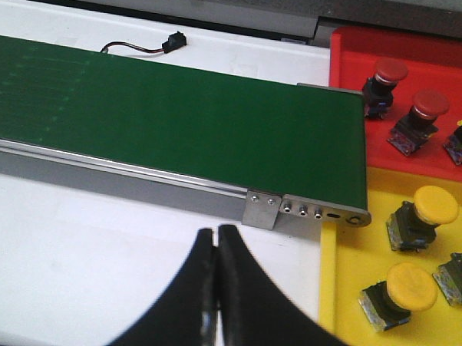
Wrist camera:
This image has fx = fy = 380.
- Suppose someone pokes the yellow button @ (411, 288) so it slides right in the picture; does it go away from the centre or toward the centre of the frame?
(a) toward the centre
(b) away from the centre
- b
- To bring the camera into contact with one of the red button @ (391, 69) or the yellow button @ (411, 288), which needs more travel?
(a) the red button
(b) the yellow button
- a
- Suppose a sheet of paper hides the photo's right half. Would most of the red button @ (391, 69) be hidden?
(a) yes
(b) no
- a
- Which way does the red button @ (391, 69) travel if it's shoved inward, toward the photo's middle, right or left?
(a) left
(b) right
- a
